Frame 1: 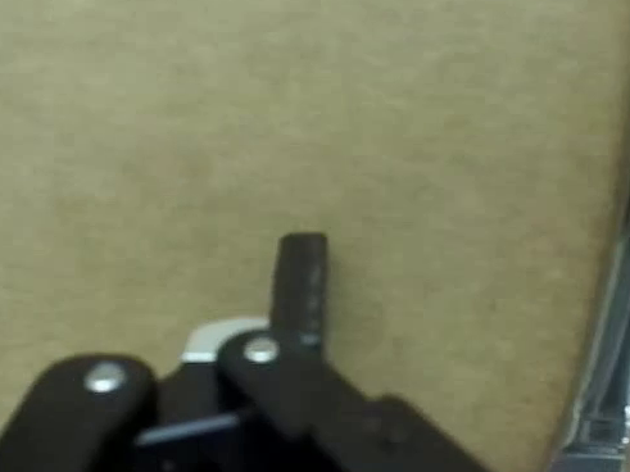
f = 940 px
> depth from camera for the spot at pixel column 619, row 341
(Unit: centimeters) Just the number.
16.6
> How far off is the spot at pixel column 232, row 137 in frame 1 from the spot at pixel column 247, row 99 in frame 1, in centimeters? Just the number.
0.7
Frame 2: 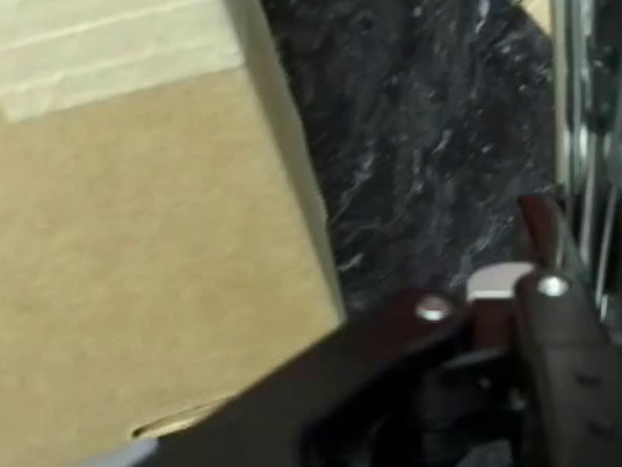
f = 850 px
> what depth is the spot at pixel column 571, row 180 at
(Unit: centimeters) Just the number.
15.7
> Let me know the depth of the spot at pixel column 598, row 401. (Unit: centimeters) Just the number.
9.2
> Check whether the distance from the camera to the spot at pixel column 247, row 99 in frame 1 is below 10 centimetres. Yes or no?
No
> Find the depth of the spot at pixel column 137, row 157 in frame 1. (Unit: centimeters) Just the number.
16.0
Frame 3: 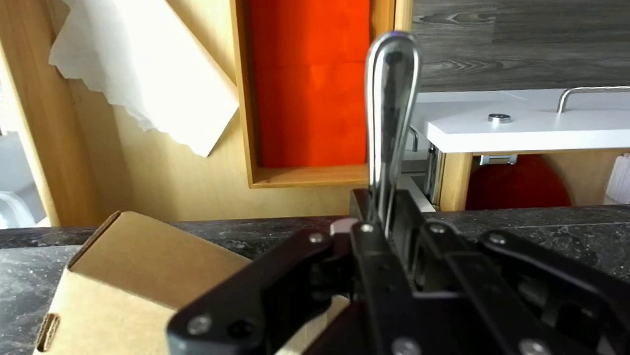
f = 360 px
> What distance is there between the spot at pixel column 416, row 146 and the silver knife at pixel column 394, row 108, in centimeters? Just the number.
33.7
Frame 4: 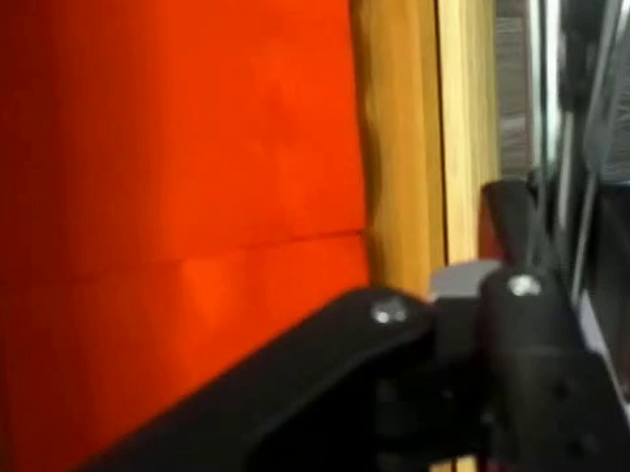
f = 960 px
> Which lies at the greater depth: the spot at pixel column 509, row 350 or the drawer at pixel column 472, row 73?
drawer at pixel column 472, row 73
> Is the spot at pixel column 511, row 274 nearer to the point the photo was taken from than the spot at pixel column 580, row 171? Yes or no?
Yes
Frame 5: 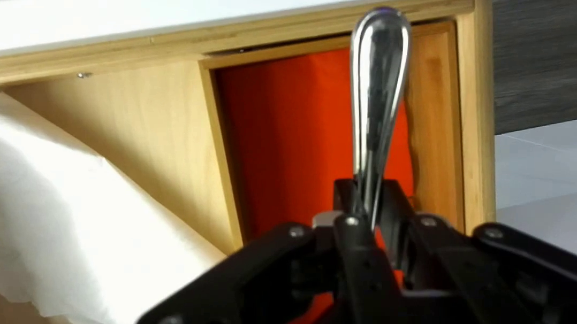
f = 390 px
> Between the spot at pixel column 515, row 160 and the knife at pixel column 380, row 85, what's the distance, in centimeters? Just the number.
93.2
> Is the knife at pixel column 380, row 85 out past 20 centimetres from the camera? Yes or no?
No
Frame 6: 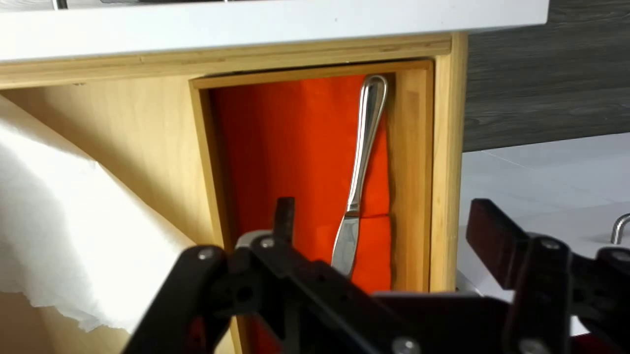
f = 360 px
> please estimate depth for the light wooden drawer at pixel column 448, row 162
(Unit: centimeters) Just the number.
24.2
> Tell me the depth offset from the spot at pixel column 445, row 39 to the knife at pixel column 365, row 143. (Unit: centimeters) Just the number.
8.0
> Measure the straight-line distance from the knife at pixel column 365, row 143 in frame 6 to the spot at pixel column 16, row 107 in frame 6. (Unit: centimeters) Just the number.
25.2
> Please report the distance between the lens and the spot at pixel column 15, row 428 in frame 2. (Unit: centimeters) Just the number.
29.2
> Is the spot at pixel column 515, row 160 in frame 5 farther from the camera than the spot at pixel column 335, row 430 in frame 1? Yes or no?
Yes
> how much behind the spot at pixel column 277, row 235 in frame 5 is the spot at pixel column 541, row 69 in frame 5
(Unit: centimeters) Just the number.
102.4
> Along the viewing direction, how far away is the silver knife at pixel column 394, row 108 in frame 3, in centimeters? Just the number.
14.3
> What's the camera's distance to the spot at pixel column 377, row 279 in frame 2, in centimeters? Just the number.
39.5
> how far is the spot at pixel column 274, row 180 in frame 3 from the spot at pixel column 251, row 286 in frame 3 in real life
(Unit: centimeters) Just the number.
32.9
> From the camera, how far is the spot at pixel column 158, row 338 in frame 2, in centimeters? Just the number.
27.9
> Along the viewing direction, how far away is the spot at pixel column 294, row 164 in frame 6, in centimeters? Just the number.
29.8
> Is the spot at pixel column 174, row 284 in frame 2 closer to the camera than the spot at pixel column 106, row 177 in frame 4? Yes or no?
Yes
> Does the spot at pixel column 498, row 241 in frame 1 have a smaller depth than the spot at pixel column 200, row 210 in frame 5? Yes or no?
Yes
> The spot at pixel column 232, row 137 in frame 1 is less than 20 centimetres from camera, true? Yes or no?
Yes
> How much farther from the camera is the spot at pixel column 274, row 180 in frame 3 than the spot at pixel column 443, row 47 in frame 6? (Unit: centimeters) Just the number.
20.2
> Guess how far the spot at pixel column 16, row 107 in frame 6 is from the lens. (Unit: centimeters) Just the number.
24.9
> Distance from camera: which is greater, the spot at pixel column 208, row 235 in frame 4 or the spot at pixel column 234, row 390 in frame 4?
spot at pixel column 208, row 235 in frame 4
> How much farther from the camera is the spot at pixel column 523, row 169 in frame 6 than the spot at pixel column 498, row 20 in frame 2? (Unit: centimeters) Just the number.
62.6
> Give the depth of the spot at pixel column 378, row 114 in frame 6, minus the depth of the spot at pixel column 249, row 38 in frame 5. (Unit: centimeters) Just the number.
7.9
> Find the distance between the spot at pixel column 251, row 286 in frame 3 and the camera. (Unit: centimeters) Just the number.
9.6
